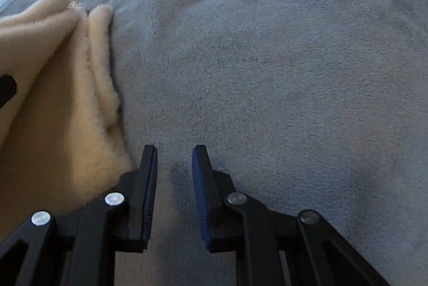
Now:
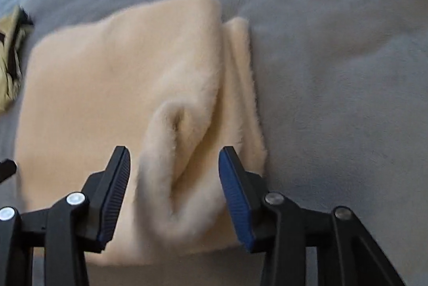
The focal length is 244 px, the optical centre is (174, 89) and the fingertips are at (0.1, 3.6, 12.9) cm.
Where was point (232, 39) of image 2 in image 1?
[90, 22]
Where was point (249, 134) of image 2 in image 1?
[99, 97]
